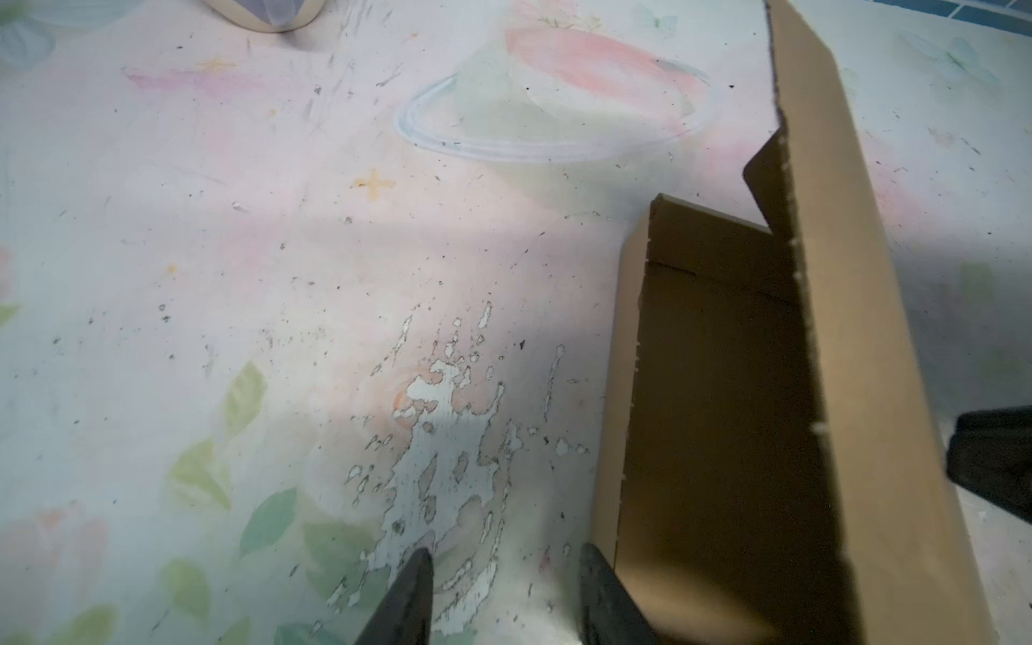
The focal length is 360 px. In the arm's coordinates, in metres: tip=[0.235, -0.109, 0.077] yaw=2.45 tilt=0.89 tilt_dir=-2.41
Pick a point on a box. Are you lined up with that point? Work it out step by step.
Box: pixel (779, 525)
Where the gripper would land if lowered straight down: (468, 545)
Error right in the picture ≈ 0.157 m
Error up in the picture ≈ 0.007 m
Picture right, in the arm's axes = (cos(yaw), sin(yaw)) = (cos(2.45), sin(2.45)) = (-0.770, 0.638)
Picture up, in the arm's axes = (-sin(yaw), cos(yaw)) = (-0.638, -0.770)
Move = error right × picture right + error up × picture up = 0.157 × (-0.770, 0.638) + 0.007 × (-0.638, -0.770) = (-0.125, 0.095) m
Goal = tip + move = (0.235, -0.109) + (-0.125, 0.095) = (0.110, -0.014) m
Length of the move = √((-0.125)² + 0.095²) = 0.157 m
Lined up (within 0.02 m)? 0.157 ≥ 0.02, so no
